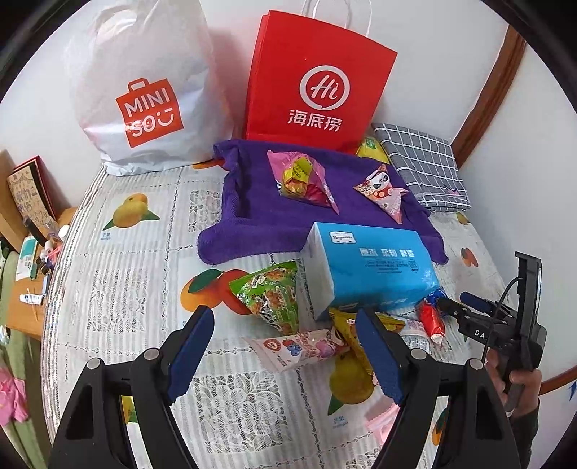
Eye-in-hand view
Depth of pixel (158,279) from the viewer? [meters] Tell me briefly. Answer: The distance between the lens and pixel (158,279) is 0.211 metres.
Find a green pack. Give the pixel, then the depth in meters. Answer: (271,296), 0.181 metres
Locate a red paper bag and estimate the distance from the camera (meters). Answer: (317,83), 0.274 metres
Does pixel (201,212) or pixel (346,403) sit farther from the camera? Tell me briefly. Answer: Comparing how far pixel (201,212) and pixel (346,403) are from the camera, the farther is pixel (201,212).
